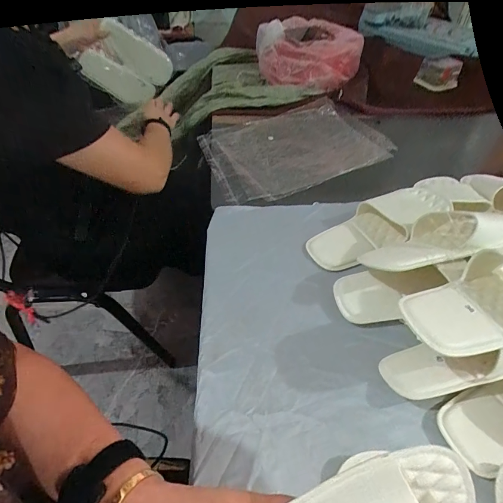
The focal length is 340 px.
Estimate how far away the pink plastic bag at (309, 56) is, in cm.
105.5
